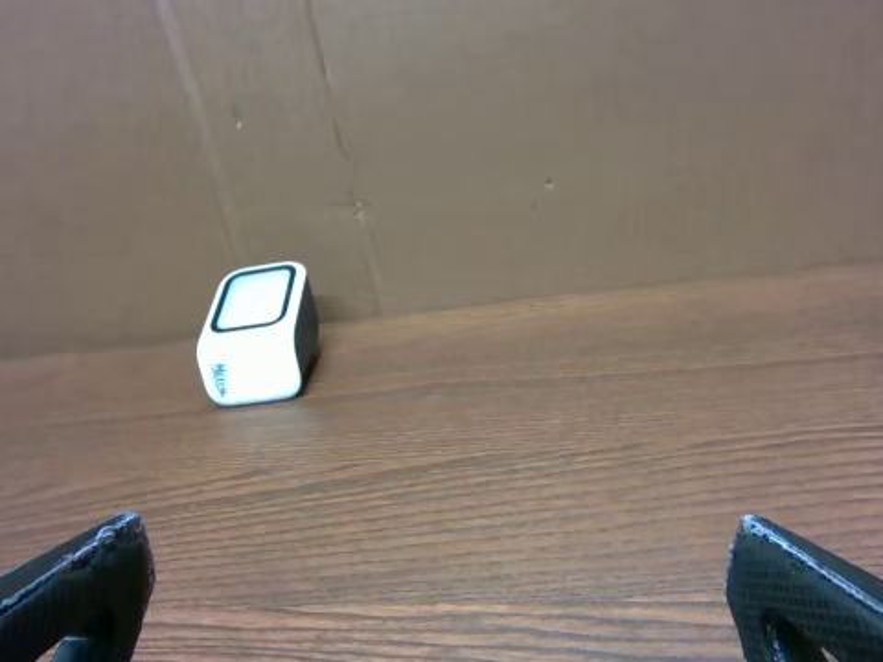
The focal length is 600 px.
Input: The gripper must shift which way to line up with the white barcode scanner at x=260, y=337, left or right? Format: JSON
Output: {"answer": "left"}
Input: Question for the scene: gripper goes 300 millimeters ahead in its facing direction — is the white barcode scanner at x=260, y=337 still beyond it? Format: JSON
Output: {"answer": true}
